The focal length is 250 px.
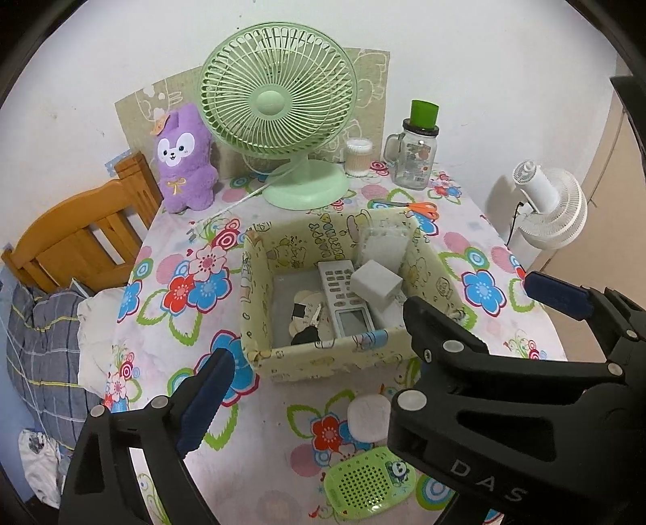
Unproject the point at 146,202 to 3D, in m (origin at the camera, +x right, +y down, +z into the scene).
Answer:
(-0.437, -0.194, 0.464)

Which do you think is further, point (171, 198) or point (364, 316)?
point (171, 198)

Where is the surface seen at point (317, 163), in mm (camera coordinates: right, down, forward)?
(-20, -258, 496)

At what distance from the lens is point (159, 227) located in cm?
43.0

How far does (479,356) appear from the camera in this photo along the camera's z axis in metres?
0.06

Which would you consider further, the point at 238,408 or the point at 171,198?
the point at 171,198

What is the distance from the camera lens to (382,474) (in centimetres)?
19.0

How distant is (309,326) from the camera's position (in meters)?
0.28

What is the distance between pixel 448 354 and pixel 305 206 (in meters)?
0.41

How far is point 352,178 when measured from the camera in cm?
49.8

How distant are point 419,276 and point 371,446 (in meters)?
0.19

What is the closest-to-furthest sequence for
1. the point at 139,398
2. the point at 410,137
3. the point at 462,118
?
1. the point at 139,398
2. the point at 410,137
3. the point at 462,118

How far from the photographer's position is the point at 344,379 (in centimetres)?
26.1

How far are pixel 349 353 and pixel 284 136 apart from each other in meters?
0.28

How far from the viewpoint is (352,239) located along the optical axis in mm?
301

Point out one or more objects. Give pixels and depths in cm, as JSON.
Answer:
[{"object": "pale yellow cartoon-printed fabric box", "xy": [323, 359], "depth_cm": 19.2}]

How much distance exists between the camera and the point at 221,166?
496mm

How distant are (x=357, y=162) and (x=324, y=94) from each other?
246 mm
